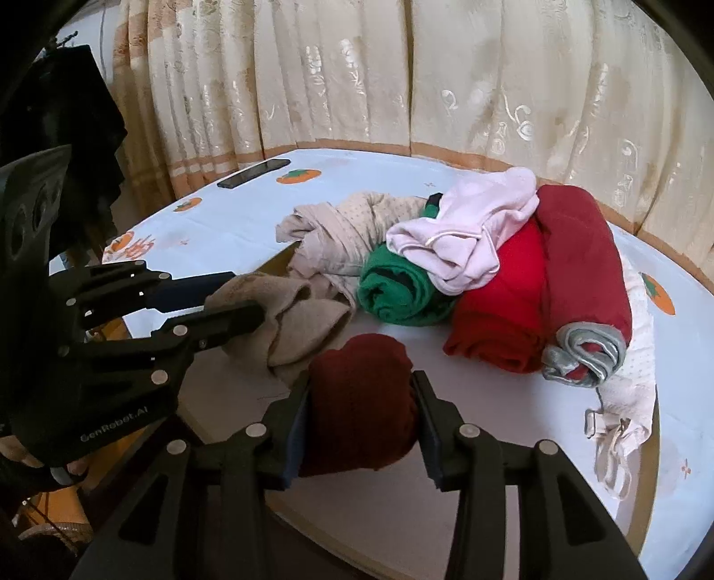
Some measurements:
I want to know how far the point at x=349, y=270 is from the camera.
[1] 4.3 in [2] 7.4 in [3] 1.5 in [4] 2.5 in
[2] 7.4 in
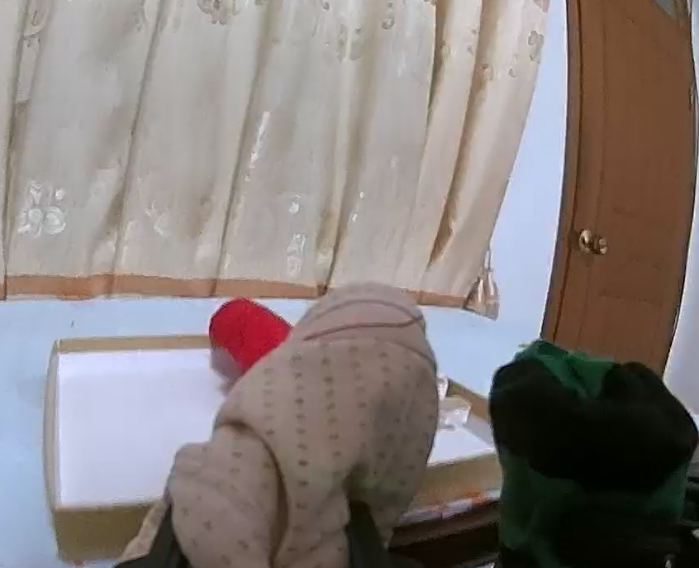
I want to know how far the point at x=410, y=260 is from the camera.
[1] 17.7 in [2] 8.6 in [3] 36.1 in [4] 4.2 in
[3] 36.1 in
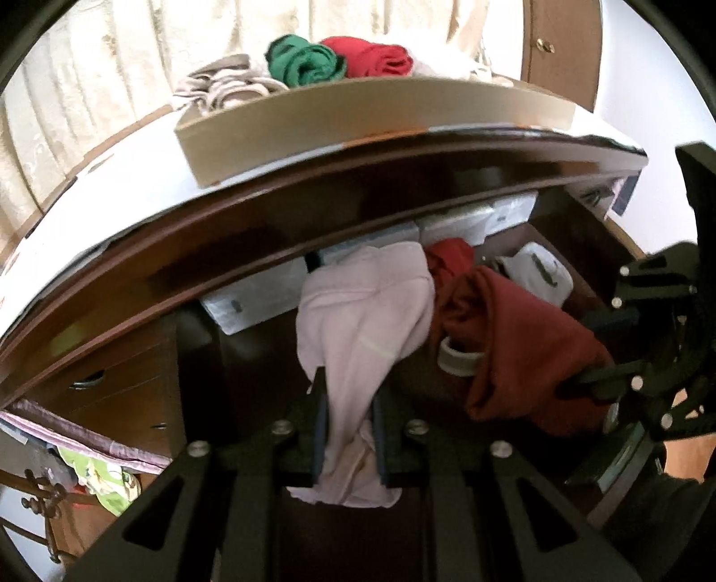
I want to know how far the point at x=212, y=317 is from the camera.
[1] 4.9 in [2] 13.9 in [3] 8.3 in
[3] 8.3 in
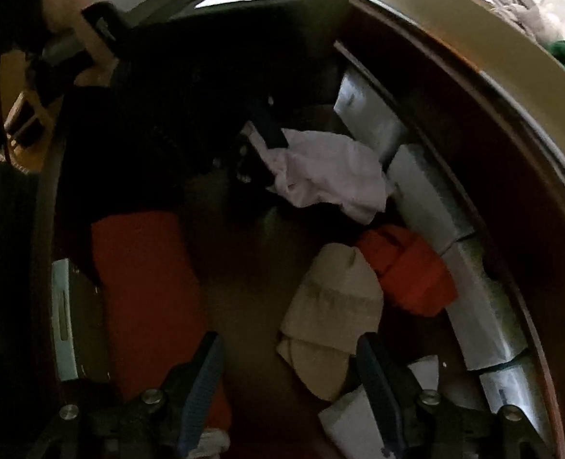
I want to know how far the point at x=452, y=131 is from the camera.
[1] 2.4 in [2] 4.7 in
[2] 4.7 in
